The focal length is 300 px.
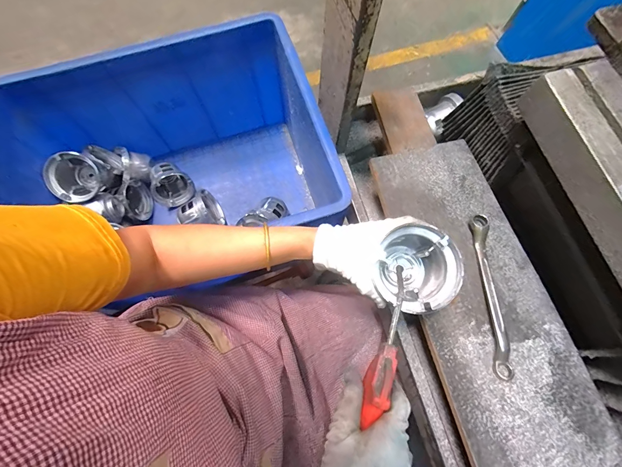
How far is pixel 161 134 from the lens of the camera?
70.8 centimetres

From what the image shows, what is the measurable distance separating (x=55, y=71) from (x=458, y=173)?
677 mm

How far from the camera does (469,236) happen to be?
441mm

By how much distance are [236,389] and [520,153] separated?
0.462m

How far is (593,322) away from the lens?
0.370m

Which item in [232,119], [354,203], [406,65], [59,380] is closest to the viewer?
[59,380]

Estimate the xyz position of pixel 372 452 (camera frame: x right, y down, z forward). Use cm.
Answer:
(4.6, 16.4, 22.6)

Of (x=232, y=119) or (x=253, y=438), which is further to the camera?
(x=232, y=119)

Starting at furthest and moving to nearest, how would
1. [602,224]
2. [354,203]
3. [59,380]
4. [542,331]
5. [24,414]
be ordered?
[354,203]
[542,331]
[602,224]
[59,380]
[24,414]

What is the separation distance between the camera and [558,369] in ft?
1.268

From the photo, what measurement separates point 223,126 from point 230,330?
0.537m

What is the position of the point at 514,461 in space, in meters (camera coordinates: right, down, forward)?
(0.241, 0.271, 0.357)

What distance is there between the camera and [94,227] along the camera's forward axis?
0.262 m

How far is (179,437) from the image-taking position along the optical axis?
213 millimetres

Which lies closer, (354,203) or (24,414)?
(24,414)

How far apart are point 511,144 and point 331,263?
295 millimetres

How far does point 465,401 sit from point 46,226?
18.58 inches

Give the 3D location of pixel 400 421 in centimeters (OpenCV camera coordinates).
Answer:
(7.3, 15.2, 24.3)

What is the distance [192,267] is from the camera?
341 millimetres

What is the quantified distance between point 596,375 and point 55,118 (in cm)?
96.2

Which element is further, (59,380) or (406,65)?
(406,65)

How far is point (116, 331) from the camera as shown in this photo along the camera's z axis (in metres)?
0.223

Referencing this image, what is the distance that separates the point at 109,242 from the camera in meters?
0.268
